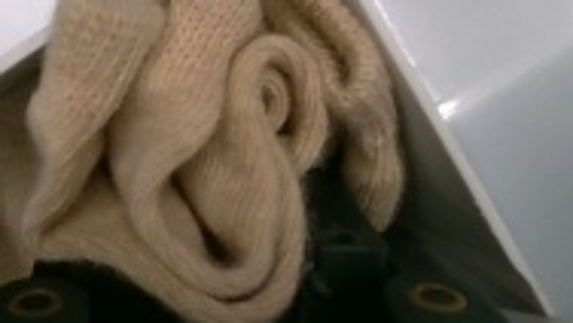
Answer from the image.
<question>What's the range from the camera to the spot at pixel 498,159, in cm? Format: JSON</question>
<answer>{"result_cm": 14.3}</answer>
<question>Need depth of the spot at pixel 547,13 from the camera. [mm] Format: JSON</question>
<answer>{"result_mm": 141}</answer>
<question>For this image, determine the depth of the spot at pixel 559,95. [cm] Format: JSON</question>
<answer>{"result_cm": 14.4}</answer>
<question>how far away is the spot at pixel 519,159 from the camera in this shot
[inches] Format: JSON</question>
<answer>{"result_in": 5.7}</answer>
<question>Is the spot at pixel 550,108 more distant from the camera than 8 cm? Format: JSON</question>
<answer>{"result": true}</answer>
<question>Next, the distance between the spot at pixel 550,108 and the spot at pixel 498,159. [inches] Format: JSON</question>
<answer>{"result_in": 0.6}</answer>
